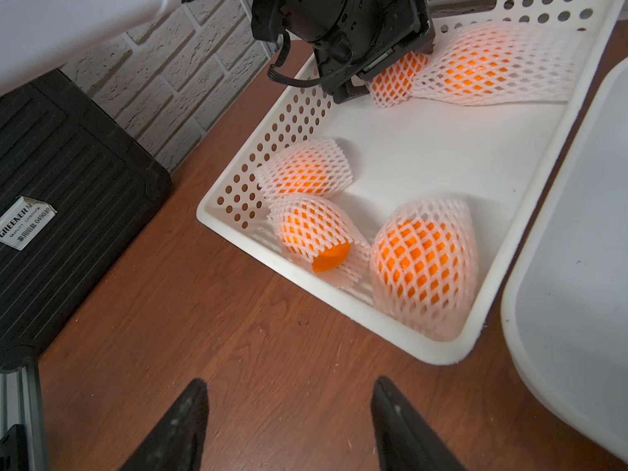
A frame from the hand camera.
> Give me the depth of the white basket at (285, 120).
The white basket at (285, 120) sits about 331 millimeters away.
> Which object lies further away from the lens, the bench at (208, 335) or the point at (412, 338)?
The bench at (208, 335) is farther.
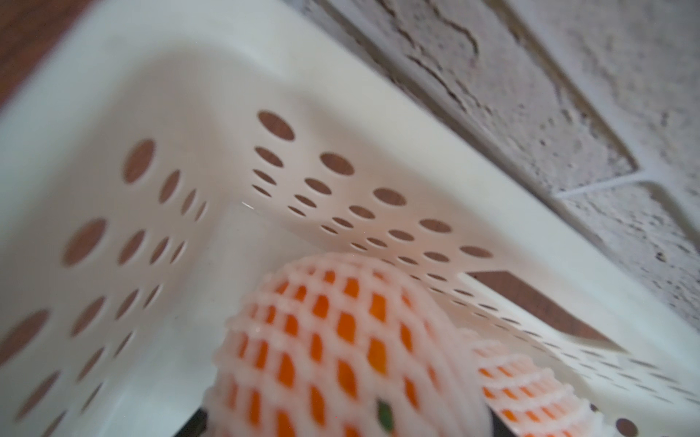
> Give me the depth of the point at (513, 421).
The point at (513, 421) sits about 106 millimeters away.
> Which object lies further away from the lens, the point at (559, 164) or the point at (448, 383)?
The point at (559, 164) is farther.
